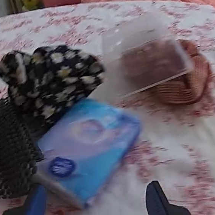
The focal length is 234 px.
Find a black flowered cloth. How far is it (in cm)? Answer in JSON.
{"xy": [52, 78], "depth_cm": 16.1}
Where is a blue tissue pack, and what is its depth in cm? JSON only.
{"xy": [90, 146], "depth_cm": 14.8}
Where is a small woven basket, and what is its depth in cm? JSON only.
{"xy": [189, 82], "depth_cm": 17.2}
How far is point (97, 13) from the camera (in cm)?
36.2
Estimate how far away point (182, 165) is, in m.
0.15
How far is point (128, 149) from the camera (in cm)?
15.8
